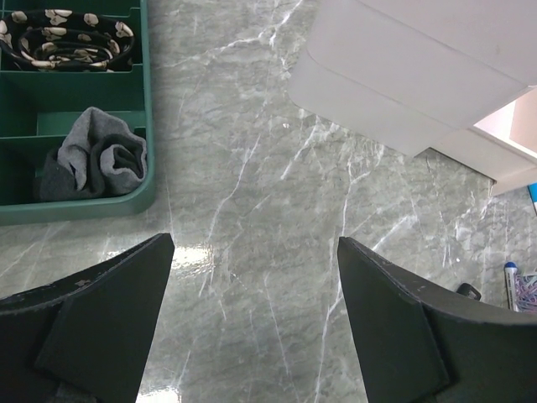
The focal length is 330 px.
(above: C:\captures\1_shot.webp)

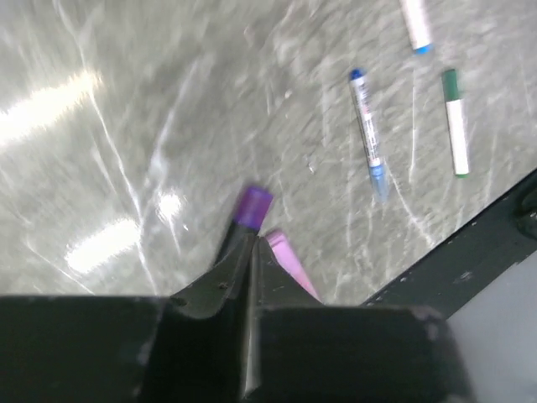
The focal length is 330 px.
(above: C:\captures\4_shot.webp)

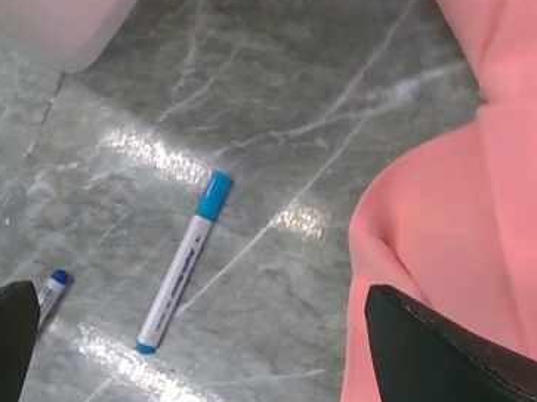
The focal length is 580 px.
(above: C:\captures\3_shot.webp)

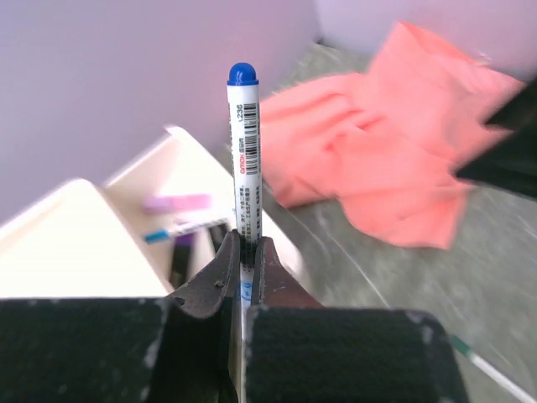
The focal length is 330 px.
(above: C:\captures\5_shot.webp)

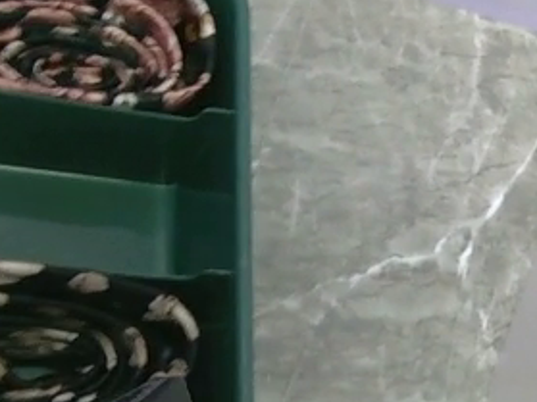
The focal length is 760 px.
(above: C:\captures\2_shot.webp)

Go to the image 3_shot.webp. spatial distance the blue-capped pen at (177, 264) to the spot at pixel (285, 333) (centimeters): 7.8
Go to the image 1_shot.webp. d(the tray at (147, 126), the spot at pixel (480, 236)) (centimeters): 39.7
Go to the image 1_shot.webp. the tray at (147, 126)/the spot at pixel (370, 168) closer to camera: tray at (147, 126)
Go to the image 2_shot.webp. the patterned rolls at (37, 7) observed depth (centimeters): 30.4
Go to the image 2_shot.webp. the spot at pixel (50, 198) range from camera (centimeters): 33.0
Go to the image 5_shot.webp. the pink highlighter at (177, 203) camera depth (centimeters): 44.2
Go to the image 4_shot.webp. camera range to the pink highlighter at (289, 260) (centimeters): 31.8
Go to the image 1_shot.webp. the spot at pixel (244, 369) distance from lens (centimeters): 30.9
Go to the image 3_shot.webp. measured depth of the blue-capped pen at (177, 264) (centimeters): 35.8
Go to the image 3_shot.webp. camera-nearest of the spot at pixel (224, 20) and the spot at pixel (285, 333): spot at pixel (285, 333)
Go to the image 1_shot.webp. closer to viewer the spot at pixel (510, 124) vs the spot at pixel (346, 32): spot at pixel (346, 32)
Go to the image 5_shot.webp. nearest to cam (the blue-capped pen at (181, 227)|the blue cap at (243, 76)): blue cap
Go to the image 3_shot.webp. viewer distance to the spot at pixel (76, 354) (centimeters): 37.3
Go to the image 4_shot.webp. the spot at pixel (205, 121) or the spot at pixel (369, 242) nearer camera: spot at pixel (205, 121)
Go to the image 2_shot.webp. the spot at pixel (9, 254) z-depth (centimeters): 31.7
